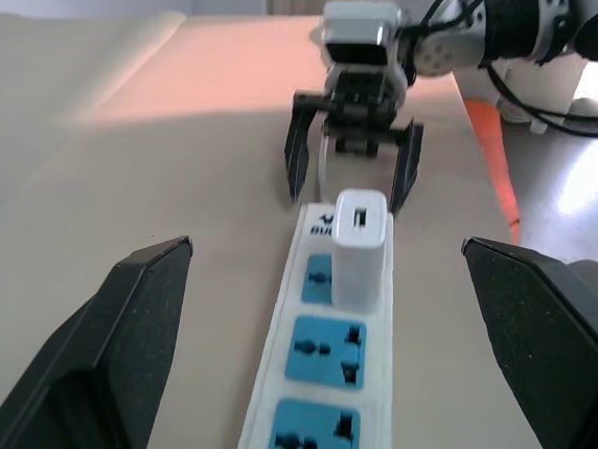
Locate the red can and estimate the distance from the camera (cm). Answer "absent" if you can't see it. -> absent
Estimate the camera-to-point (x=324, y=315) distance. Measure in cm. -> about 20.3 centimeters
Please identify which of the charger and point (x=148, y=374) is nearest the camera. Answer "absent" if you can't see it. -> point (x=148, y=374)
